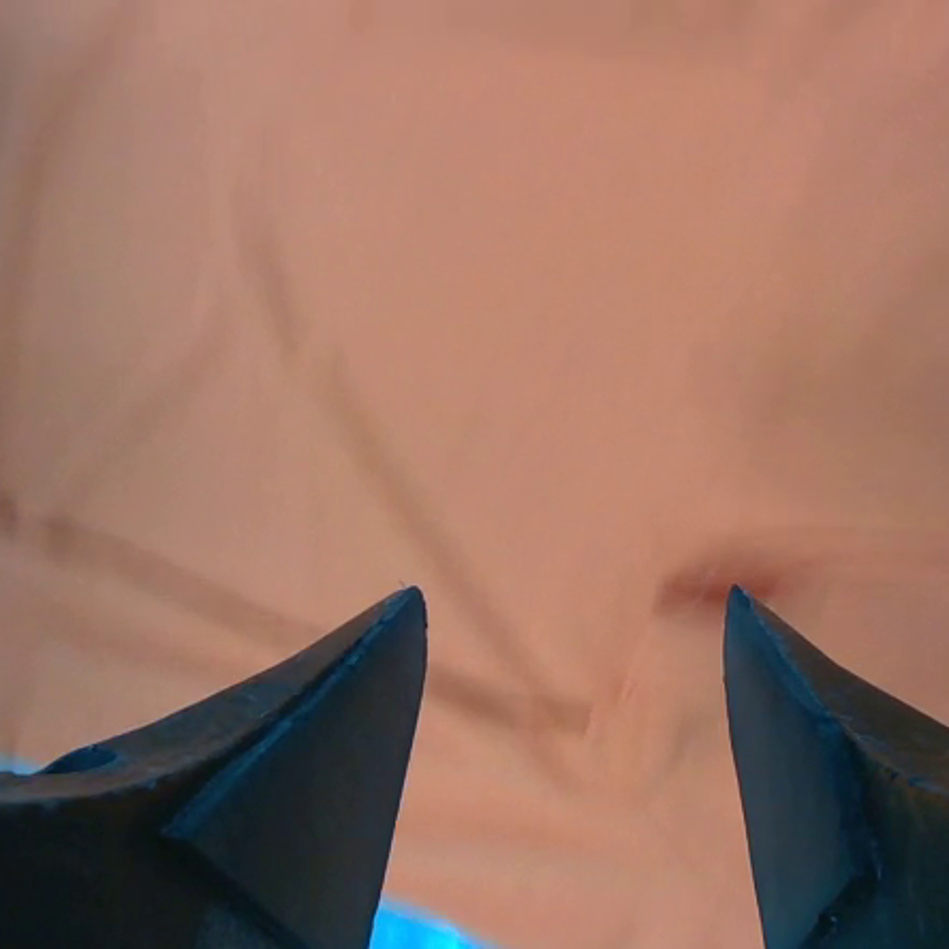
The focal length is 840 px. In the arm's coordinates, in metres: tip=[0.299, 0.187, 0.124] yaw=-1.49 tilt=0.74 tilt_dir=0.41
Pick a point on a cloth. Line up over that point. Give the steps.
Cloth: pixel (563, 315)
Going straight down, the gripper lands at: (692, 506)
Offset right in the image ≈ -0.039 m
Offset up in the image ≈ 0.057 m
Image right, in the arm's axes = (cos(yaw), sin(yaw)) = (cos(-1.49), sin(-1.49)) = (0.081, -0.997)
Image up, in the arm's axes = (-sin(yaw), cos(yaw)) = (0.997, 0.081)
Move = offset right × image right + offset up × image up = -0.039 × (0.081, -0.997) + 0.057 × (0.997, 0.081) = (0.054, 0.044) m
Target = tip + move = (0.299, 0.187) + (0.054, 0.044) = (0.353, 0.231) m
Length of the move = √(0.054² + 0.044²) = 0.070 m
Lined up to begin with (within 0.02 m)? 0.070 ≥ 0.02, so no
